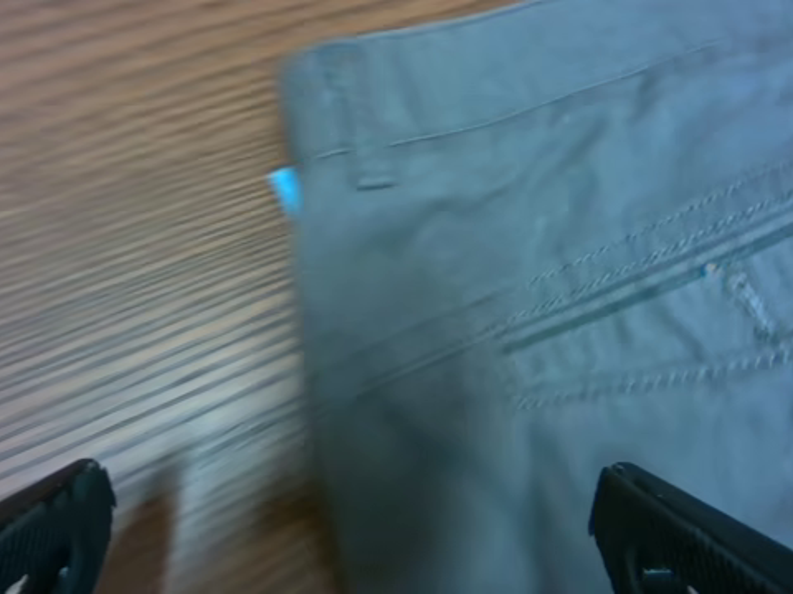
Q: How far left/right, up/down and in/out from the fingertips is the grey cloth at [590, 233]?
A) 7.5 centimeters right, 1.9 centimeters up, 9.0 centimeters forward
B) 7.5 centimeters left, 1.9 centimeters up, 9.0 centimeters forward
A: A) 7.5 centimeters right, 1.9 centimeters up, 9.0 centimeters forward
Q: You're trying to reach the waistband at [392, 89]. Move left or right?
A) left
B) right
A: B) right
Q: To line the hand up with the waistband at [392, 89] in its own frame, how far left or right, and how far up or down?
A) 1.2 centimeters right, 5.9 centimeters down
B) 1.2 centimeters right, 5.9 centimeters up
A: B) 1.2 centimeters right, 5.9 centimeters up
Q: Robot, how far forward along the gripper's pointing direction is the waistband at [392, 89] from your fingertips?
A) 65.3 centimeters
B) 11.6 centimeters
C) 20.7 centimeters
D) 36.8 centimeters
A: B) 11.6 centimeters
